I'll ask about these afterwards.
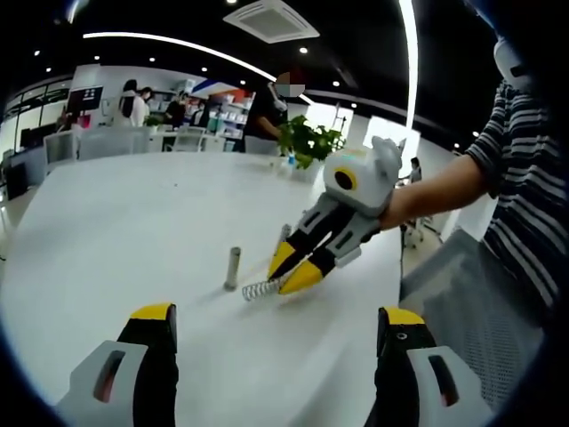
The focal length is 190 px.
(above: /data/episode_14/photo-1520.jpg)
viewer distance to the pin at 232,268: 0.199 m
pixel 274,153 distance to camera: 1.514 m
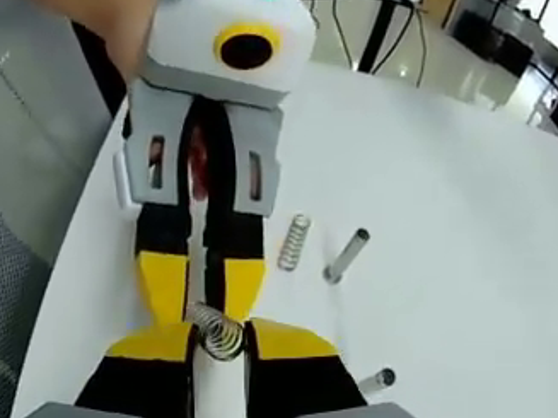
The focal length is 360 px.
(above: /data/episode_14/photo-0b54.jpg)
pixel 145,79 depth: 0.154 m
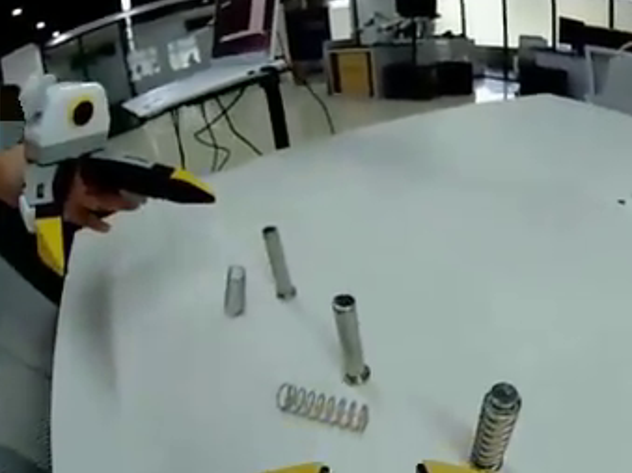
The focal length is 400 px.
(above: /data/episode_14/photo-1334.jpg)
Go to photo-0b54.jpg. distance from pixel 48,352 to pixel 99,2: 0.229 m
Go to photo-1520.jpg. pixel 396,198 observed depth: 0.216 m
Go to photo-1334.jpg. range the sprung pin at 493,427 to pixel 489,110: 0.809 m
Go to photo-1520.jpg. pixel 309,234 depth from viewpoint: 0.215 m
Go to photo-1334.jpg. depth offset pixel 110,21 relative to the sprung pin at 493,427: 4.264 m
